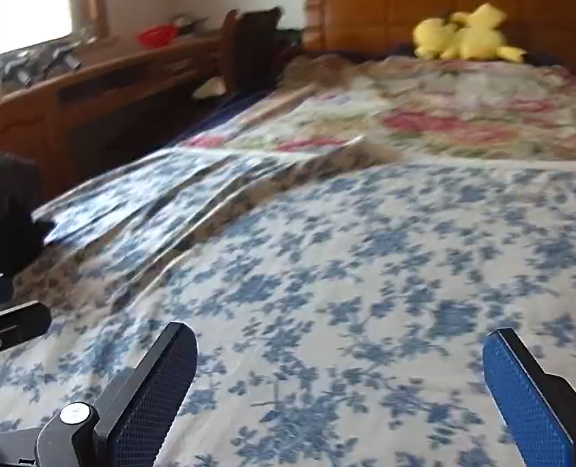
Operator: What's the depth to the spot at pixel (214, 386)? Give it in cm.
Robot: 34.6 cm
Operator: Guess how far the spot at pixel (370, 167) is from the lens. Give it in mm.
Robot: 770 mm
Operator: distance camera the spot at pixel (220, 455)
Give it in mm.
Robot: 277 mm
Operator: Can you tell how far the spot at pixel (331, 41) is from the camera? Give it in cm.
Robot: 183.3 cm
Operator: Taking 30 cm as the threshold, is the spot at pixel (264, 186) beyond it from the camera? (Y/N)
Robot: Y
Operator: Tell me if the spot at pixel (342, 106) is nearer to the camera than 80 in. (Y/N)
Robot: Y
